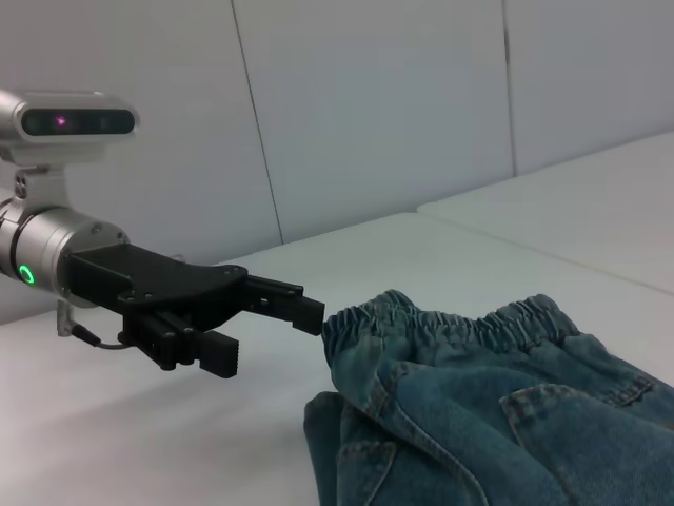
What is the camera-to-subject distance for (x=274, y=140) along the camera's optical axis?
871mm

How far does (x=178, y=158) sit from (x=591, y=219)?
20.56 inches

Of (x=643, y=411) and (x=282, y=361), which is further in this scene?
(x=282, y=361)

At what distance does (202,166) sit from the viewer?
849 mm

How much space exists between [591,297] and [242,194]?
487mm

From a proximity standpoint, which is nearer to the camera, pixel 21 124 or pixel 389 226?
pixel 21 124

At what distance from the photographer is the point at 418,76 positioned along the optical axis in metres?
0.915

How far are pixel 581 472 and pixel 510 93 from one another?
750 millimetres

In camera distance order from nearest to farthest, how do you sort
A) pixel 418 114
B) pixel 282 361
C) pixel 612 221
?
pixel 282 361 < pixel 612 221 < pixel 418 114

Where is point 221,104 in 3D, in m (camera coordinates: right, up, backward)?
(-0.159, 0.194, -0.833)

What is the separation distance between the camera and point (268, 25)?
2.705 ft

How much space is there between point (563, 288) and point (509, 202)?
317mm

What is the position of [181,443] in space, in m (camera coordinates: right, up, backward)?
(-0.119, -0.139, -0.471)

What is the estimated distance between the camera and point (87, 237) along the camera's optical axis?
427mm

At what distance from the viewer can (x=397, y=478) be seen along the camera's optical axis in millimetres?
348

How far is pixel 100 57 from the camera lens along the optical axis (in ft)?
2.527

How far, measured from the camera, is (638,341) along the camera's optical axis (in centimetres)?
49.2

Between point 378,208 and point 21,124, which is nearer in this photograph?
point 21,124

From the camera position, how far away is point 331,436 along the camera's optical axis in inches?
16.58

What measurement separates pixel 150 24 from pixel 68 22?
3.57 inches

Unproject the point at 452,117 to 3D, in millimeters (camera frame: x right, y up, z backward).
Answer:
(162, 204, -953)

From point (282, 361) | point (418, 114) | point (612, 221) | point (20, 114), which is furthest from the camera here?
point (418, 114)

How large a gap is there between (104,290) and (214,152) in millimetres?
480
